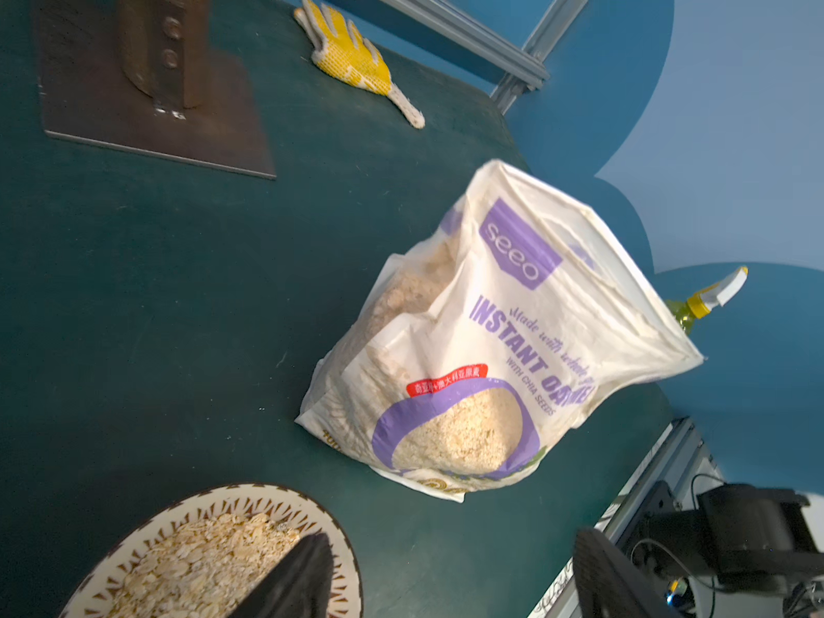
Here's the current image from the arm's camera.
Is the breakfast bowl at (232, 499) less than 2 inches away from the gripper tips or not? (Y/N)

N

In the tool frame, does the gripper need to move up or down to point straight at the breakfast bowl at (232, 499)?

down

